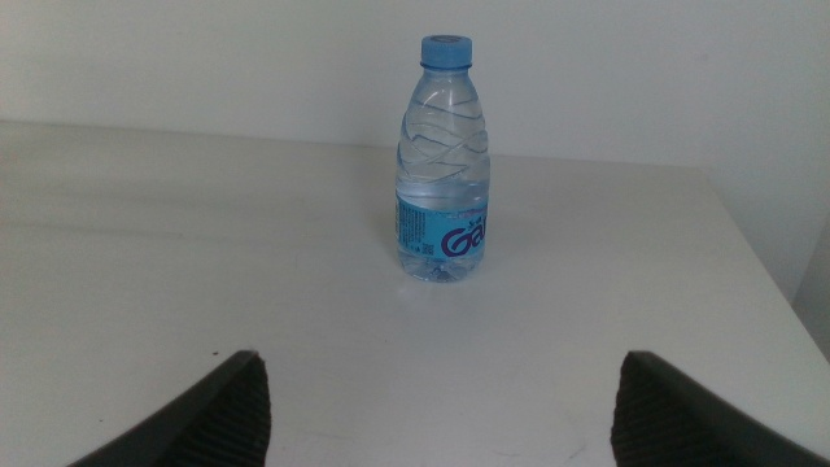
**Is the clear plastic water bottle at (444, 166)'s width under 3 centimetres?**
no

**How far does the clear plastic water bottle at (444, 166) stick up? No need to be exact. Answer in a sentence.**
It's 16 centimetres tall.

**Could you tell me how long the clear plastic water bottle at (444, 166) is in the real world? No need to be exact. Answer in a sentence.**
It comes to about 17 centimetres.

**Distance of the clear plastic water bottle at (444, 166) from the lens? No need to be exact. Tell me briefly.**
Somewhere near 38 centimetres.

